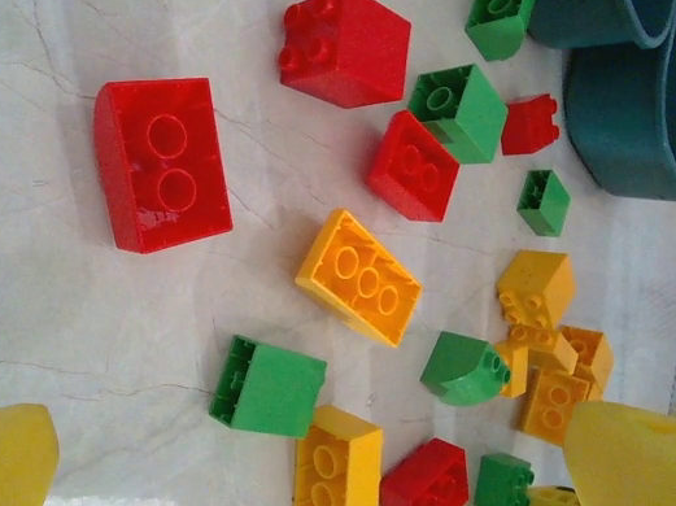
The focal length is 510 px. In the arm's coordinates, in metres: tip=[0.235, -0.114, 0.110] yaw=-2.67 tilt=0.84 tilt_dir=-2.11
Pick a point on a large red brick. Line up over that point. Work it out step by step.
Large red brick: pixel (161, 166)
Spot straight below the gripper: (103, 339)
Offset right in the image ~ 0.010 m
Offset up in the image ~ 0.054 m
Image right, in the arm's axes = (cos(yaw), sin(yaw)) = (cos(-2.67), sin(-2.67)) = (-0.891, -0.454)
Image up, in the arm's axes = (-sin(yaw), cos(yaw)) = (0.454, -0.891)
Move = offset right * image right + offset up * image up = 0.010 * (-0.891, -0.454) + 0.054 * (0.454, -0.891) = (0.016, -0.053) m
New position = tip + move = (0.235, -0.114) + (0.016, -0.053) = (0.251, -0.167) m
Length of the move = sqrt(0.016**2 + (-0.053)**2) = 0.055 m
Lined up before moving (within 0.02 m)? 0.055 >= 0.02, so no
